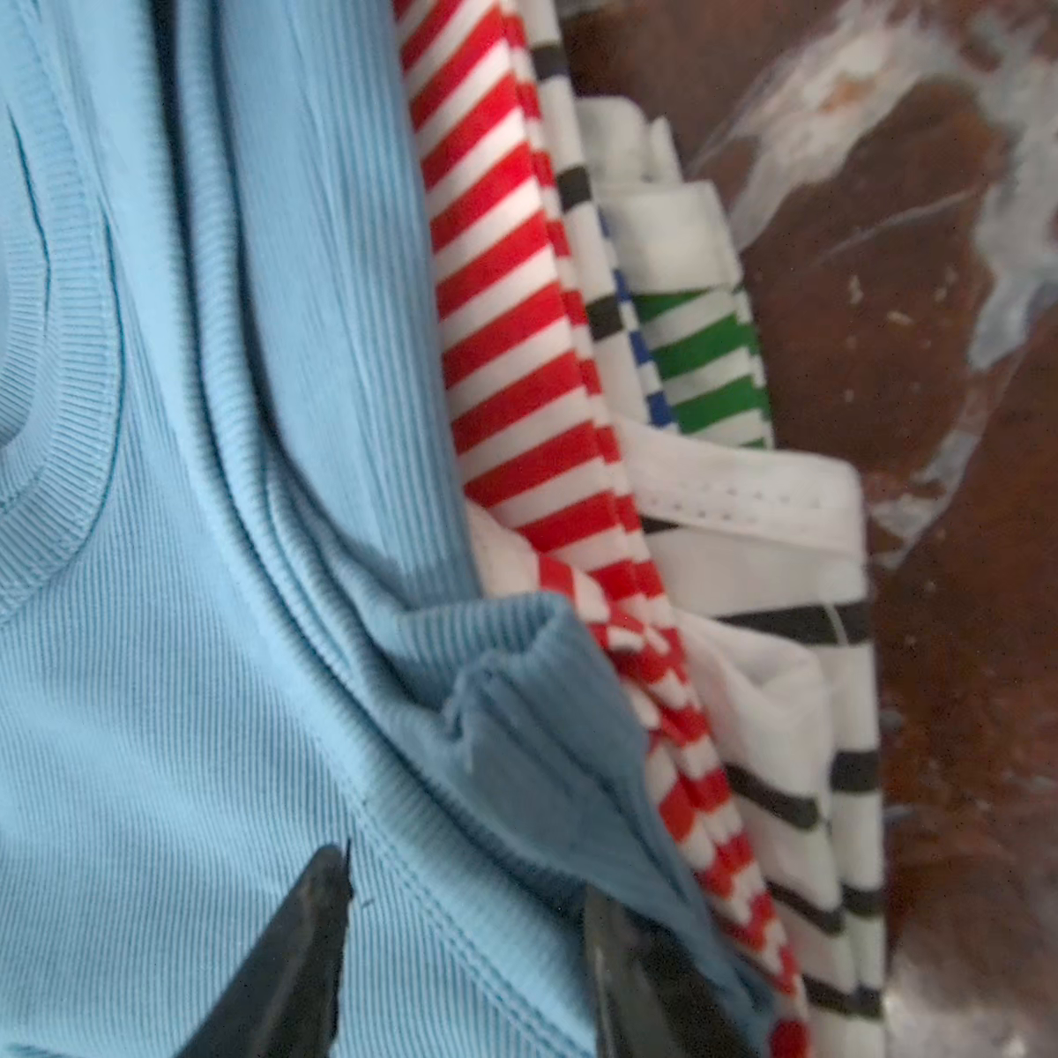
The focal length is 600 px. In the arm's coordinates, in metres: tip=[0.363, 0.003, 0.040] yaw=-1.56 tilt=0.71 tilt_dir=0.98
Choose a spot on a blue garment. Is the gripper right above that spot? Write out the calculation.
Blue garment: pixel (206, 666)
Going straight down, the gripper lands at: (560, 783)
Error right in the image ≈ -0.061 m
Error up in the image ≈ 0.022 m
Image right, in the arm's axes = (cos(yaw), sin(yaw)) = (cos(-1.56), sin(-1.56)) = (0.011, -1.000)
Image up, in the arm's axes = (-sin(yaw), cos(yaw)) = (1.000, 0.011)
Move = error right × image right + error up × image up = -0.061 × (0.011, -1.000) + 0.022 × (1.000, 0.011) = (0.021, 0.061) m
Target = tip + move = (0.363, 0.003) + (0.021, 0.061) = (0.384, 0.064) m
Distance to move = √(0.021² + 0.061²) = 0.065 m
Lined up (within 0.02 m)? 0.065 ≥ 0.02, so no
